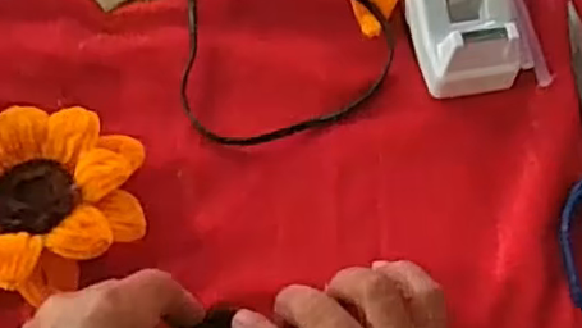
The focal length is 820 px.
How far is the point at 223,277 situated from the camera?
410 millimetres

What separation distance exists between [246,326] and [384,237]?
0.281 ft

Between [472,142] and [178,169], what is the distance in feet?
0.514

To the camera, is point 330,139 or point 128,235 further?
point 330,139

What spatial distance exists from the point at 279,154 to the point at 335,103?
1.72 inches

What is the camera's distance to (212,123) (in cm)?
44.0

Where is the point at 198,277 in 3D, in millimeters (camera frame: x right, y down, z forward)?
(-46, 57, 409)

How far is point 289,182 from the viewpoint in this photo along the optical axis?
0.431 m

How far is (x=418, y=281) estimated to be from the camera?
37.9cm

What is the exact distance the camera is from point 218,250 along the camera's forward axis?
1.361 feet

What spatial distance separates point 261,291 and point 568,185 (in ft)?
0.553

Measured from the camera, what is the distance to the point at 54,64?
1.501ft

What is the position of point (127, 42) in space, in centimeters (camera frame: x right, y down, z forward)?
(-9.3, -6.8, 46.3)

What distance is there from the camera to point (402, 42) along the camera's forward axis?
0.461 metres

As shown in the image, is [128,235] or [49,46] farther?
[49,46]

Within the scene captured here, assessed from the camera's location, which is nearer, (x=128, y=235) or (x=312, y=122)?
(x=128, y=235)

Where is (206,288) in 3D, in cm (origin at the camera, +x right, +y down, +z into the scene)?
(-4.2, 6.2, 40.7)

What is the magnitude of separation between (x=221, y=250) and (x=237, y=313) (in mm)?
35

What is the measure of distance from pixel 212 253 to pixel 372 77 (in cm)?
13.2

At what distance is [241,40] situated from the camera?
0.459 metres

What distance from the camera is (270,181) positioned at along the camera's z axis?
431 millimetres
